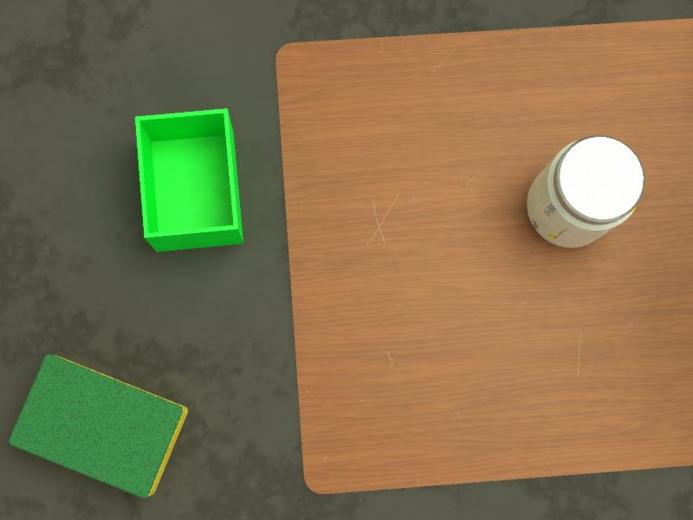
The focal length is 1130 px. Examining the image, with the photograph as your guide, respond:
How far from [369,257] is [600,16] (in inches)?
10.87

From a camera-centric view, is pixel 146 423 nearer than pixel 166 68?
Yes

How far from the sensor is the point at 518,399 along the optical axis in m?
0.88

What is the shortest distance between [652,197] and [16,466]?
53.7 cm

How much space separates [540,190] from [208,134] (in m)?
0.26

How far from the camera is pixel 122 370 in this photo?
871 millimetres

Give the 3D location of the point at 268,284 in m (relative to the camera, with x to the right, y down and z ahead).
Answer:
(-0.061, 0.019, 0.884)

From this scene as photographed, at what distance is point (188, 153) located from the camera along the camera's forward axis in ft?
2.94

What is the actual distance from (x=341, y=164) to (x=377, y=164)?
28 millimetres

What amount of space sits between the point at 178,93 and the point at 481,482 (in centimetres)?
38.6

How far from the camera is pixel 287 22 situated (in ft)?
3.01

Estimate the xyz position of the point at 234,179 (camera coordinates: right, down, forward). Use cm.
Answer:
(-8.3, -5.9, 83.7)

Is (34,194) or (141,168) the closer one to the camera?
(141,168)

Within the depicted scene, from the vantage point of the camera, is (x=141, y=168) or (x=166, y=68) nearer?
(x=141, y=168)

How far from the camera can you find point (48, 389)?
829 mm

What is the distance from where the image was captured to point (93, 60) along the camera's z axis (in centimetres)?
90.6

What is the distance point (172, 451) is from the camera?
0.86 metres

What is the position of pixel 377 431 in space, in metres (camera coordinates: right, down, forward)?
(0.024, 0.131, 0.869)

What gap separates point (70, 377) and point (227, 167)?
202 millimetres

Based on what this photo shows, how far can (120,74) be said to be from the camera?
0.91 meters

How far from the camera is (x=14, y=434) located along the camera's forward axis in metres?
0.82
